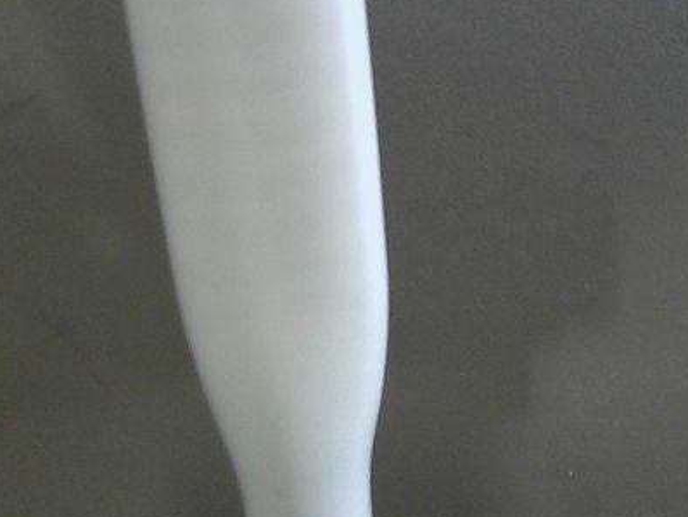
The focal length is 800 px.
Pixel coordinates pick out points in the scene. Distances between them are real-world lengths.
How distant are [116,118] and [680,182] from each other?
139mm

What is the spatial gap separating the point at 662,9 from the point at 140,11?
12.2 centimetres

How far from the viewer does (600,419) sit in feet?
0.70

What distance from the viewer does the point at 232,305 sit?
0.19m

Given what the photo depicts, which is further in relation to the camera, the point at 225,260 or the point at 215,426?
the point at 215,426

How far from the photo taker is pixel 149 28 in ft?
0.59

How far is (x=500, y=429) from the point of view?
0.701 feet

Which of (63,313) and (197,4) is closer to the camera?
(197,4)

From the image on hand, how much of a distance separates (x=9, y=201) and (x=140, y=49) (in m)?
0.05

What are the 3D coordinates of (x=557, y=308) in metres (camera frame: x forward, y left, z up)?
(0.205, -0.054, -0.013)

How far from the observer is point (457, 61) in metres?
0.19

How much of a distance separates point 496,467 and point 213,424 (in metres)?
0.08

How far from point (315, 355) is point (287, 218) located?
1.34 inches

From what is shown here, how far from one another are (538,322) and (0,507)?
152 mm

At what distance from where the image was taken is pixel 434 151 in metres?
0.19

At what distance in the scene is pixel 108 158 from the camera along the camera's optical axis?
0.20 metres

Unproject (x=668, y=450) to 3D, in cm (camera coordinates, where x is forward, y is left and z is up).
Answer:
(21.5, -8.6, -5.1)

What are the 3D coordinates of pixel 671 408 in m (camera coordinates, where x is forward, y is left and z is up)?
(0.212, -0.086, -0.039)

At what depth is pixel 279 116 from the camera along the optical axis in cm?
17.6

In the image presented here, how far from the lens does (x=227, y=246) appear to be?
0.18 metres

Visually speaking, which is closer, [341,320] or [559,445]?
[341,320]

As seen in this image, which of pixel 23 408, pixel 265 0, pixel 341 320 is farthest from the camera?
pixel 23 408

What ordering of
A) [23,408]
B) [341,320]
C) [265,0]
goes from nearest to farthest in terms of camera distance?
[265,0] < [341,320] < [23,408]
